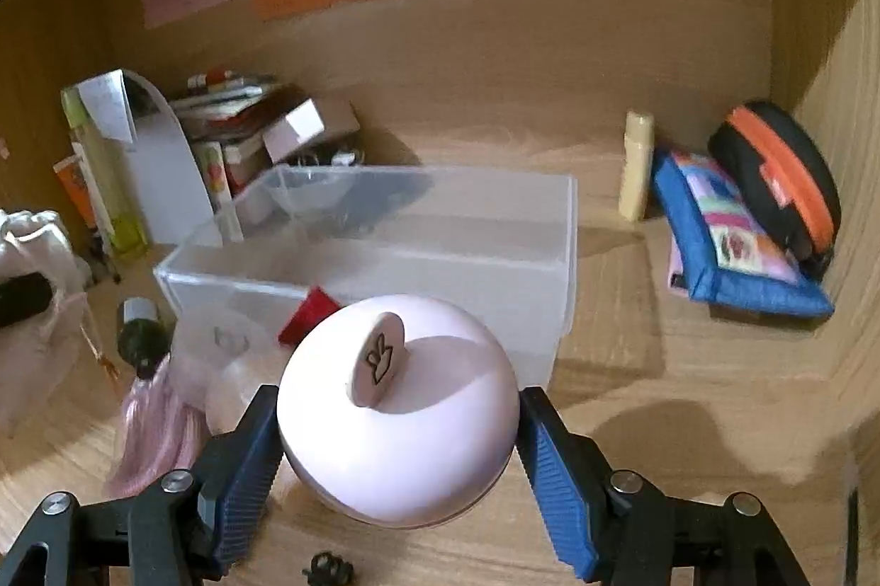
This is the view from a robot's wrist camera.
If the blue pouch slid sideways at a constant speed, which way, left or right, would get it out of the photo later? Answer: left
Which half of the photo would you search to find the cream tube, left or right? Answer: right
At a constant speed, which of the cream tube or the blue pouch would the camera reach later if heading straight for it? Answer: the cream tube
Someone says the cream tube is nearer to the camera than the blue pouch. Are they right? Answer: no
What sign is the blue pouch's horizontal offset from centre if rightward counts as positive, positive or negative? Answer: positive
